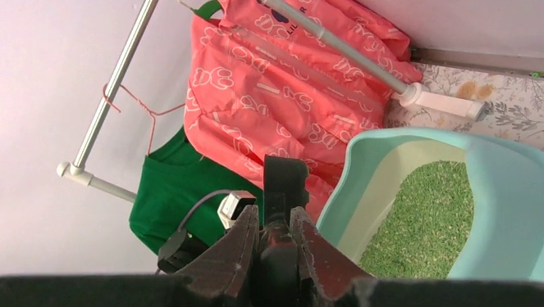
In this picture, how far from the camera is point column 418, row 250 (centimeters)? The camera is 55.1 cm from point column 418, row 250.
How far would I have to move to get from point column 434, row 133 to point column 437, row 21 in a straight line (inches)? roughly 11.8 in
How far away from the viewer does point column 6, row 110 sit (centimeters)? Maybe 74.6 cm.
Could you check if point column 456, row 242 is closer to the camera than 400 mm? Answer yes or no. No.
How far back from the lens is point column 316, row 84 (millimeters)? It's about 663 mm away.
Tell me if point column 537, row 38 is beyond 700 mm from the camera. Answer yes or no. No.
